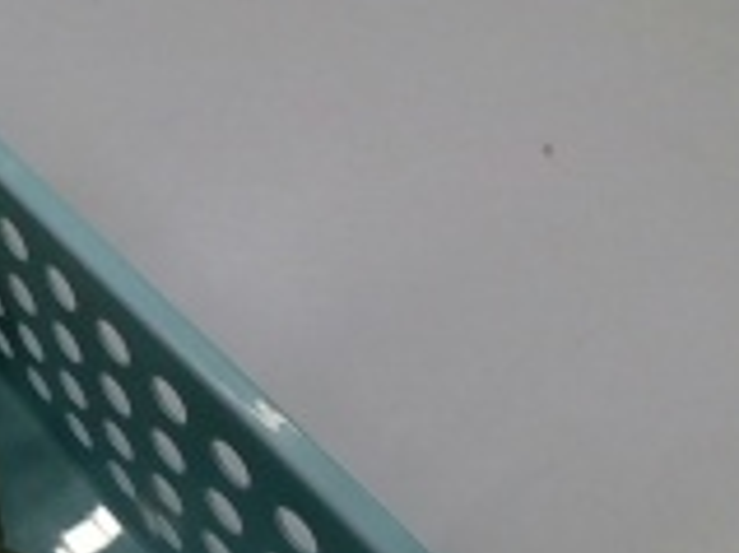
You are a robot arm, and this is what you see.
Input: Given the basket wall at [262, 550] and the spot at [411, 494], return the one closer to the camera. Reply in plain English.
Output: the basket wall at [262, 550]
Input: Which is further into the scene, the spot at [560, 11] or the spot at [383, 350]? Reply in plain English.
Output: The spot at [560, 11] is the farther one.
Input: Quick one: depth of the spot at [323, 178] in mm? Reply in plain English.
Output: 282 mm from the camera.
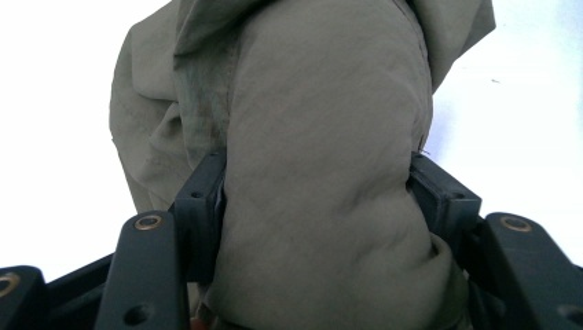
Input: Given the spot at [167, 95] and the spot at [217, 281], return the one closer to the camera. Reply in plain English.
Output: the spot at [217, 281]
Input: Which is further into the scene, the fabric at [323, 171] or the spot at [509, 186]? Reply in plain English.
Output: The spot at [509, 186] is the farther one.
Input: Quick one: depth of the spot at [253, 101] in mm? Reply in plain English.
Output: 80 mm from the camera.
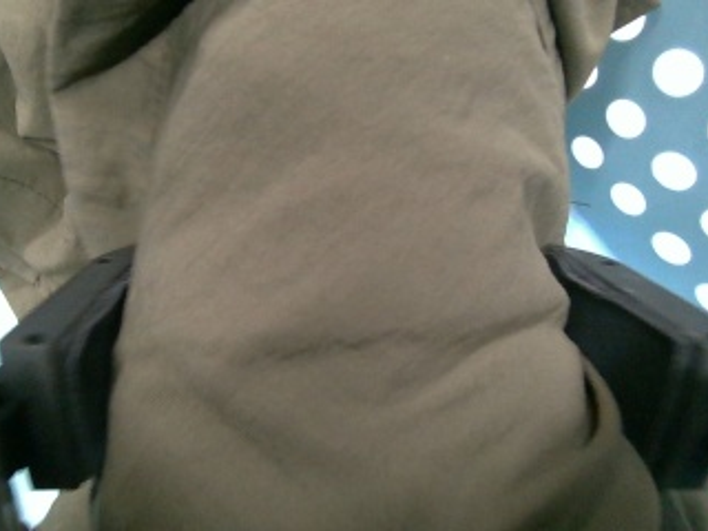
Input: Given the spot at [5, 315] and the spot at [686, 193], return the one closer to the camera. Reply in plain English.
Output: the spot at [686, 193]
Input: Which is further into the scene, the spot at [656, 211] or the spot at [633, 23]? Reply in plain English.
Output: The spot at [656, 211] is the farther one.
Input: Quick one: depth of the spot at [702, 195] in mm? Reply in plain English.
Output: 103 mm from the camera.
